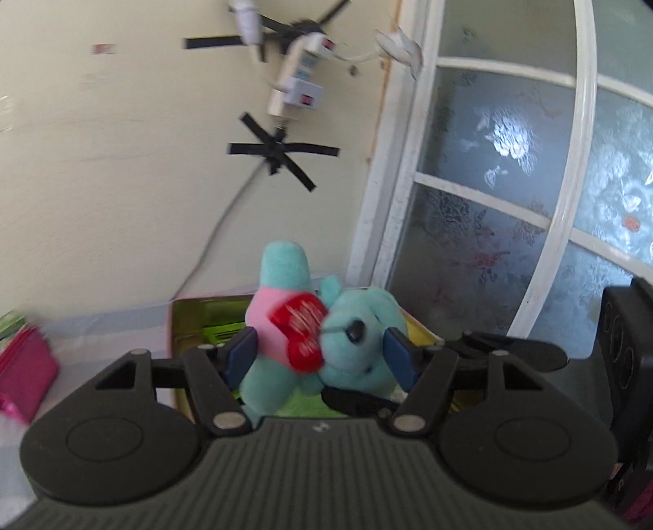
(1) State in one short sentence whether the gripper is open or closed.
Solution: The gripper is open, with its two fingers spread apart.
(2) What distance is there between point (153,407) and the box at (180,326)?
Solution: about 31.9 cm
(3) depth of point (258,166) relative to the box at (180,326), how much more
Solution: about 14.5 cm
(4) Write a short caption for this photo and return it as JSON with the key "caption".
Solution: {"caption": "A black robot gripper around a teal and pink plush toy, near a frosted window"}
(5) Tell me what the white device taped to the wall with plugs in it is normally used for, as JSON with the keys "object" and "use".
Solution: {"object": "power strip", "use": "supplying electricity to several plugged-in devices from one outlet"}
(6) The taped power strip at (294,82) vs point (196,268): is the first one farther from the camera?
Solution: no
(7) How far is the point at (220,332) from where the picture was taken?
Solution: about 38.2 cm
